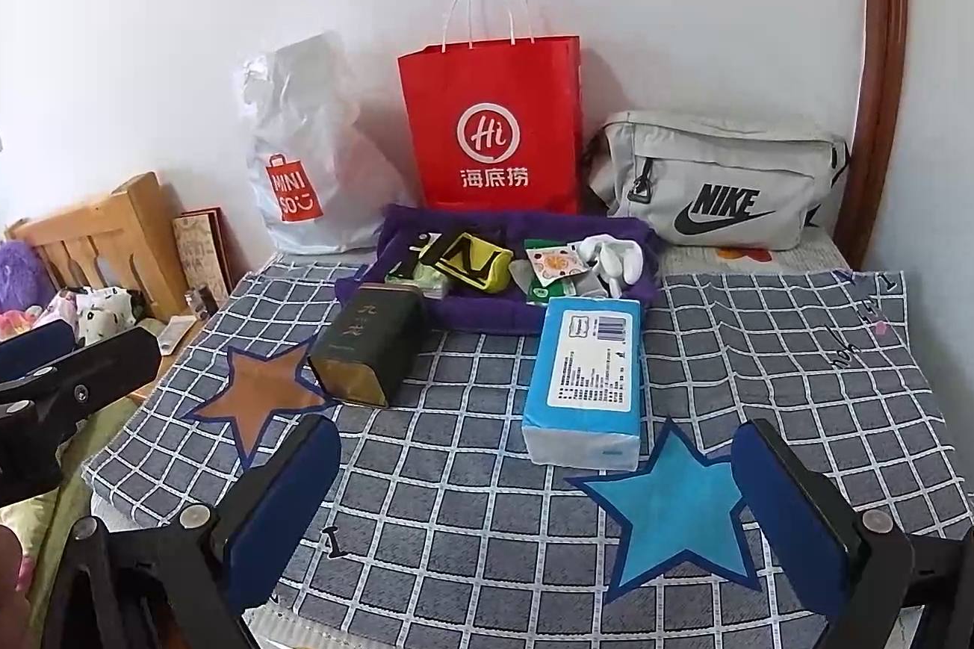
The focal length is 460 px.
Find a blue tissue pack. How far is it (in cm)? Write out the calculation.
Location: (583, 404)
Endpoints: (530, 381), (640, 385)
Size in pixels = √((640 - 530)² + (385 - 381)²) = 110 px
Real size ≈ 8.9 cm
Depth = focal length · real size / size in pixels = 460 · 8.9 / 110 = 37.2 cm
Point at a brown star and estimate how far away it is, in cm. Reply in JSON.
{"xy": [259, 390], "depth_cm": 43.5}
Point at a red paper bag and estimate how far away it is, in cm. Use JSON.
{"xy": [491, 110], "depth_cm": 57.1}
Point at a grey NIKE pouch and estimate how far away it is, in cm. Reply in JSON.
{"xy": [712, 181], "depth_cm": 57.0}
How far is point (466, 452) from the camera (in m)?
0.38
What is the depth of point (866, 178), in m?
0.63
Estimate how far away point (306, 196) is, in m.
0.58
